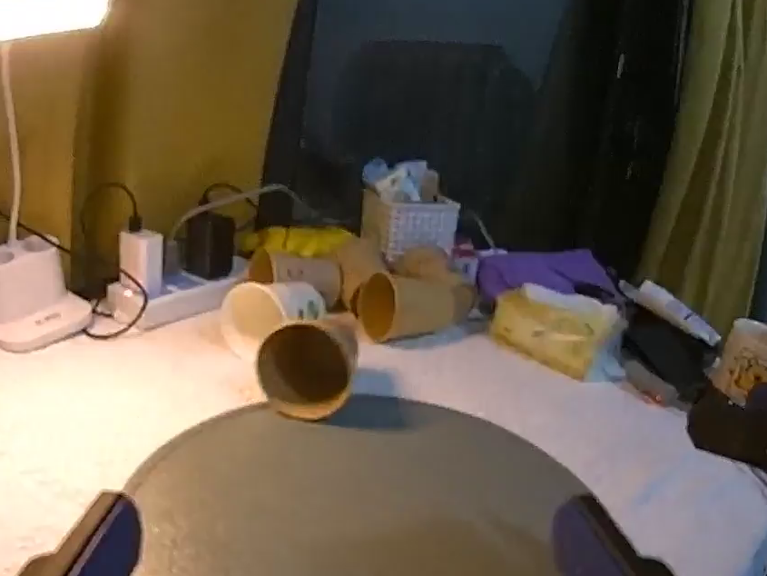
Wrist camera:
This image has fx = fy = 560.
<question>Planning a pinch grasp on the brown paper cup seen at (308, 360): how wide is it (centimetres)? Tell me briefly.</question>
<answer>Just about 7.4 centimetres.</answer>
